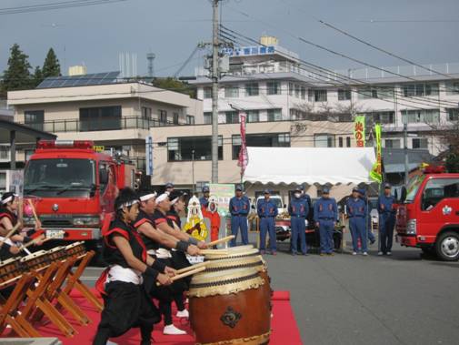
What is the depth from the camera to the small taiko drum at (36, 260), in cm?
814.8
